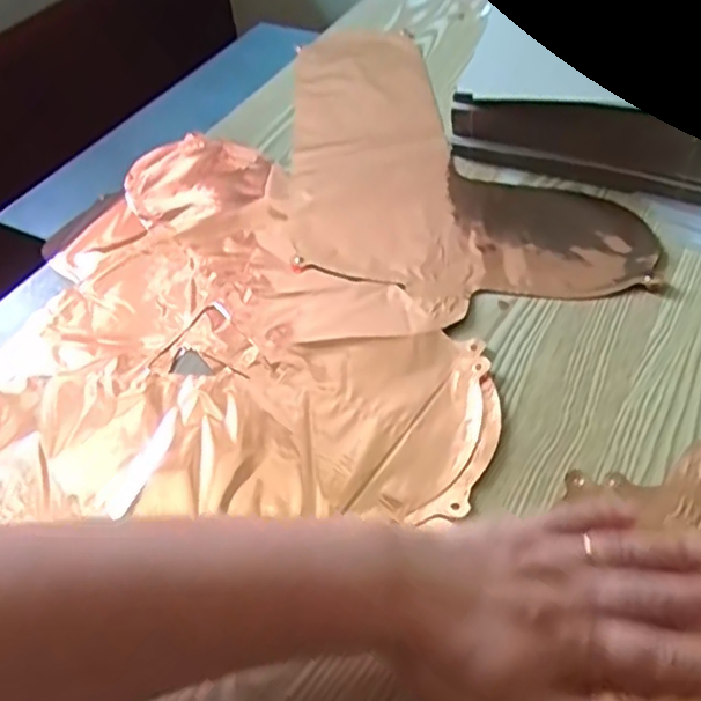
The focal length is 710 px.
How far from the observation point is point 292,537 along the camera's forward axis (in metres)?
0.27

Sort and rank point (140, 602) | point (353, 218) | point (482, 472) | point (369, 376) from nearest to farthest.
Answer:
point (140, 602) < point (482, 472) < point (369, 376) < point (353, 218)

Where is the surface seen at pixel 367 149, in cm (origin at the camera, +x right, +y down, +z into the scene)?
(1.5, -17.4, 61.6)

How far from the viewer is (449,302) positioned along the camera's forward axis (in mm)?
467

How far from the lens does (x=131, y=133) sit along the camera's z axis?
70.2 centimetres

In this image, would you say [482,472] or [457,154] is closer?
[482,472]

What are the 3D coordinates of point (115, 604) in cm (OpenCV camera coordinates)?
(-8.3, 8.9, 25.0)

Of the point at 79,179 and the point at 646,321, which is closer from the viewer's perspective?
the point at 646,321

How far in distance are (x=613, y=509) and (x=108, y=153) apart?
550mm

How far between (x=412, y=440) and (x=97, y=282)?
10.42 inches

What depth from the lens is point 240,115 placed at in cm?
67.4

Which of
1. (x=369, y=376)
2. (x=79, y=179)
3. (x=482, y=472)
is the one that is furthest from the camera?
(x=79, y=179)

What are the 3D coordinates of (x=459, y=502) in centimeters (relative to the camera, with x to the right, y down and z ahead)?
(5.5, 7.7, 36.0)

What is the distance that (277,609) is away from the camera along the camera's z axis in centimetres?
27.0

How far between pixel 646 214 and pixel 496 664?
36.8 centimetres

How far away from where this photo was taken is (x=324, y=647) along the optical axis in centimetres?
27.6

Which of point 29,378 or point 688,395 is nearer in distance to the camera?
point 688,395

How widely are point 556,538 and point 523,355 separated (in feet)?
0.45

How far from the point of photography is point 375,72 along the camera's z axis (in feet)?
2.35

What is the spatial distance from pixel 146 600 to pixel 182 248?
1.061 feet

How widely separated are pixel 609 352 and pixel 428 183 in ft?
0.69

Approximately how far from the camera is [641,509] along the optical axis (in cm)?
35.1

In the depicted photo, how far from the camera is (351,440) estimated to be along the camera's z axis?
0.40 m
